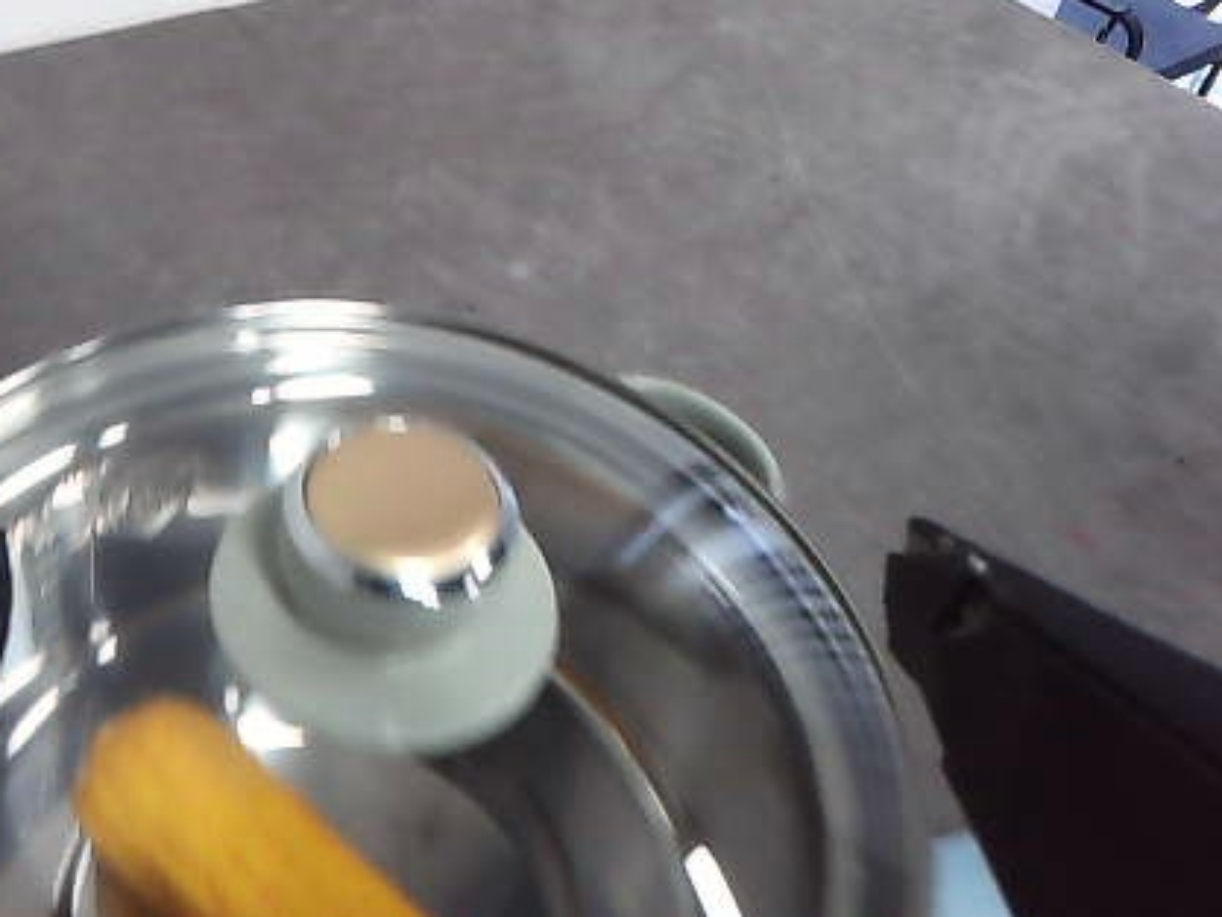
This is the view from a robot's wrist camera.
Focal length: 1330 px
**Question:** Determine whether the green knob is wider than 4 cm.
A) No
B) Yes
**Answer:** B)

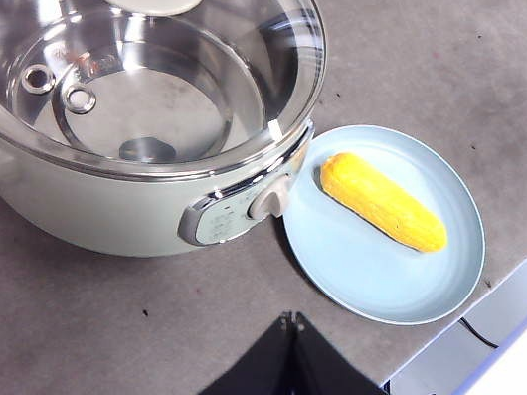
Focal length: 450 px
**Question:** Determine whether the yellow corn is wider than 10 cm.
A) No
B) Yes
**Answer:** A)

